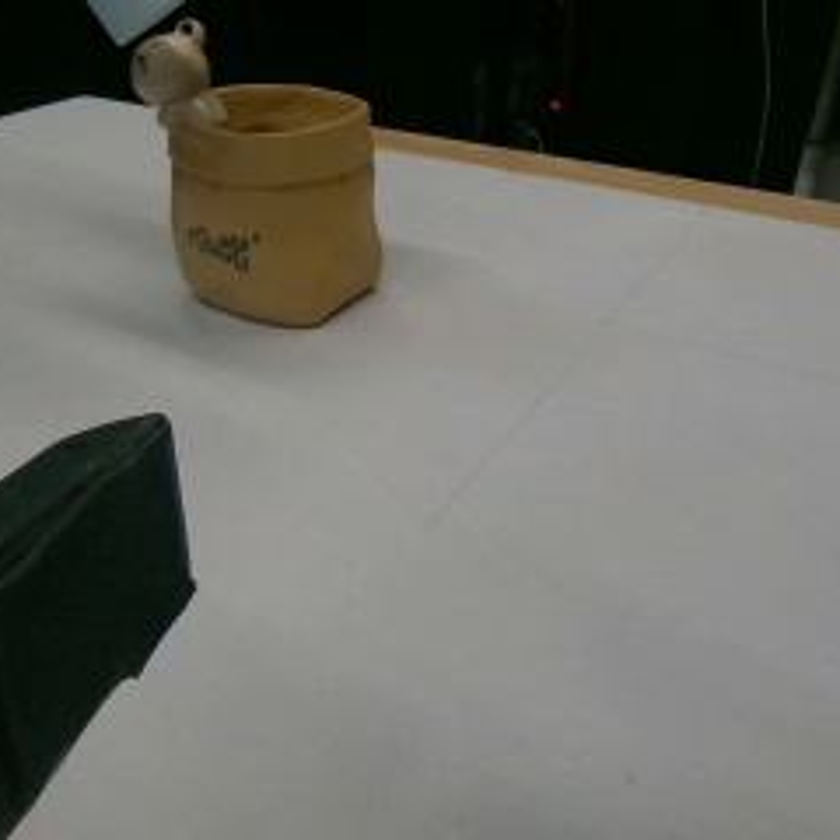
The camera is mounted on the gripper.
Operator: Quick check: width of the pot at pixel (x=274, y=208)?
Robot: 0.078 meters.
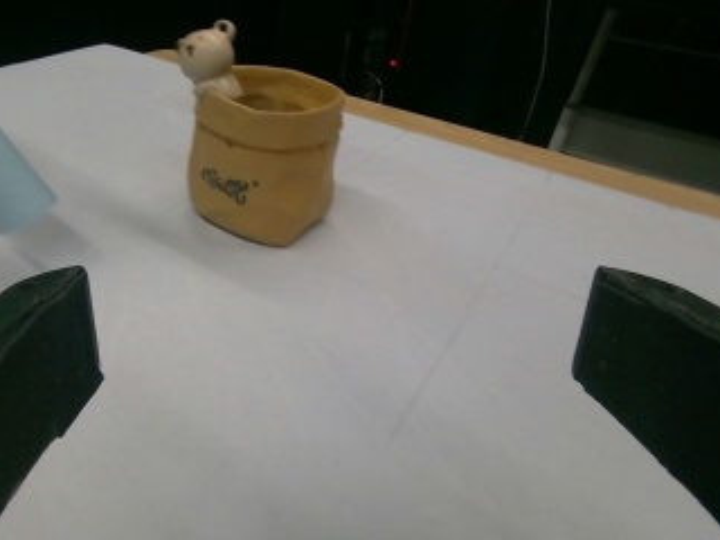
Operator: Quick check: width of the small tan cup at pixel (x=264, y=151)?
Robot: 0.076 meters.
